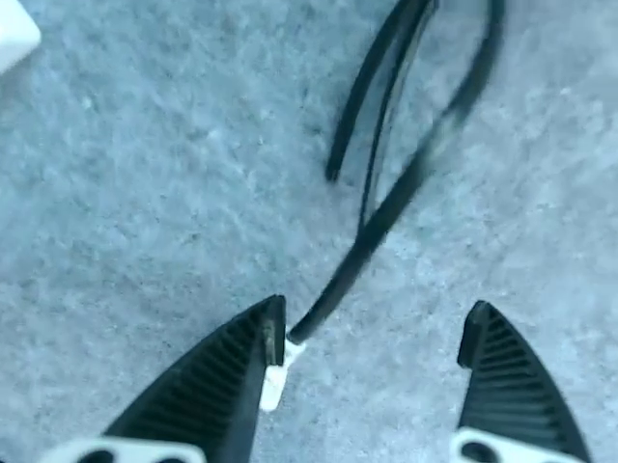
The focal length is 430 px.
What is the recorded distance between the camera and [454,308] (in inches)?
5.75

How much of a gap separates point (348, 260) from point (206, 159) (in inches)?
2.12

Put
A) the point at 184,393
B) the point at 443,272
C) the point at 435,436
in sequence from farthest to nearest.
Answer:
the point at 435,436
the point at 443,272
the point at 184,393

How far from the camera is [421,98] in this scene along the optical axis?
0.124 m

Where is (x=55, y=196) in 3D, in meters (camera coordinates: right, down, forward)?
(-0.081, -0.011, 0.133)

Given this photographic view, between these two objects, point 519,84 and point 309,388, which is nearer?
point 519,84

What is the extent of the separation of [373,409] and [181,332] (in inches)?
2.92

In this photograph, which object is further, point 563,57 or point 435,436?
point 435,436

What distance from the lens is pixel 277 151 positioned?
0.129 m

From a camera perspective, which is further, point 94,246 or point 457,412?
point 457,412

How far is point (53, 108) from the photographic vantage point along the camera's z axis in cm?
12.5

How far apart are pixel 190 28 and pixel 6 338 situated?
0.120m

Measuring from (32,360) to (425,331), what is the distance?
0.136 meters

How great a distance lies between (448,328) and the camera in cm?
14.9

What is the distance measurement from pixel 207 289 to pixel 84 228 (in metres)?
0.042

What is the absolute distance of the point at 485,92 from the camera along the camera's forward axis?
0.124 meters

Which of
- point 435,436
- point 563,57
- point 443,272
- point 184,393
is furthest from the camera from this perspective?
point 435,436

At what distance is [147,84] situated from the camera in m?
0.123

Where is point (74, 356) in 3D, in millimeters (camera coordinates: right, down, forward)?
(-85, 43, 151)

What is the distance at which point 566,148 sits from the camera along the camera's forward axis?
12.9 cm

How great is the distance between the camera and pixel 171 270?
0.141 metres

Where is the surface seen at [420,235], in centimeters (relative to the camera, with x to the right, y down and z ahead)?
(3.1, 0.1, 13.8)
